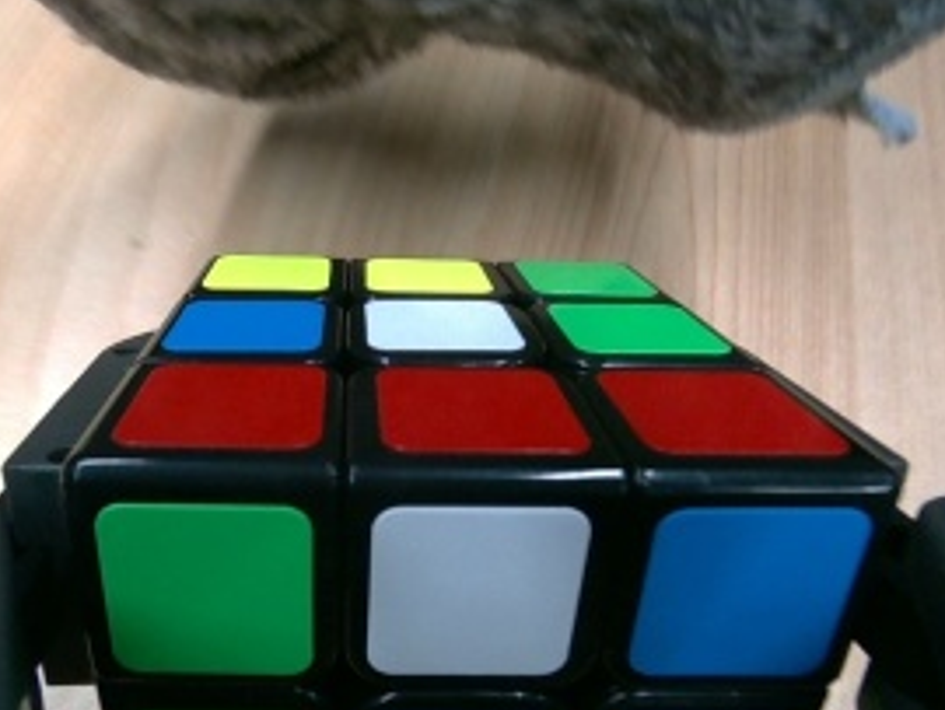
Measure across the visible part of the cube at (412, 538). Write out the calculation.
Actual size ≈ 6.8 cm
Edge pixels: (71, 538), (876, 538)
Size in the image = 876 - 71 = 805 px
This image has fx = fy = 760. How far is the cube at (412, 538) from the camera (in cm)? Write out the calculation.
Distance = focal length × actual size / size in the image = 760 × 6.8 / 805 = 6.4 cm
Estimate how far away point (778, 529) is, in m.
0.06
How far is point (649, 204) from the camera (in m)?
0.17
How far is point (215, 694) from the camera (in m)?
0.07
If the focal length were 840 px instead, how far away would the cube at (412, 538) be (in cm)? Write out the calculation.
Distance = focal length × actual size / size in the image = 840 × 6.8 / 805 = 7.1 cm
